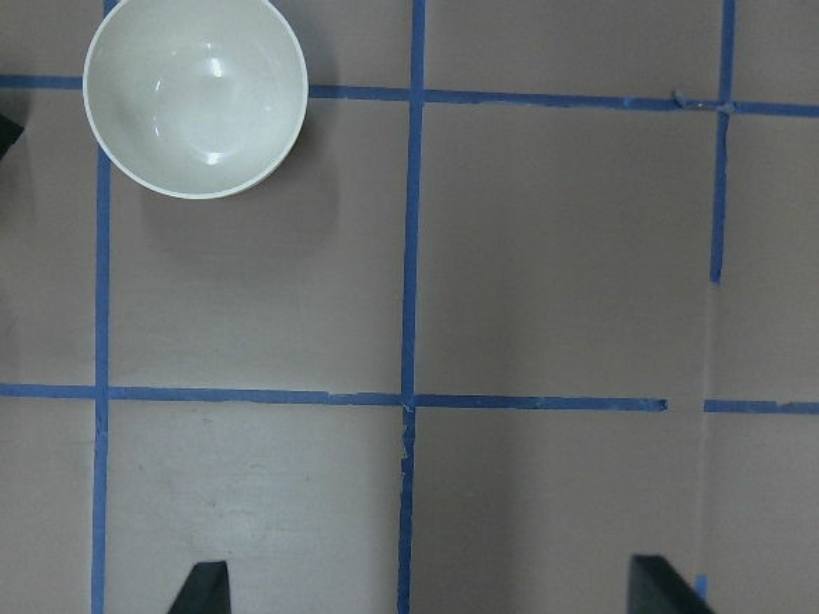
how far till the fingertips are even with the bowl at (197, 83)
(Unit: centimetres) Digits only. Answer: 36.2
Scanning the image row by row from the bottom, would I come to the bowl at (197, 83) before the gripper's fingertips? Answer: no
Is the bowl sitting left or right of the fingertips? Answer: left
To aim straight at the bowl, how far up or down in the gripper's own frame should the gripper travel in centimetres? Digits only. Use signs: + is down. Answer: -21.3
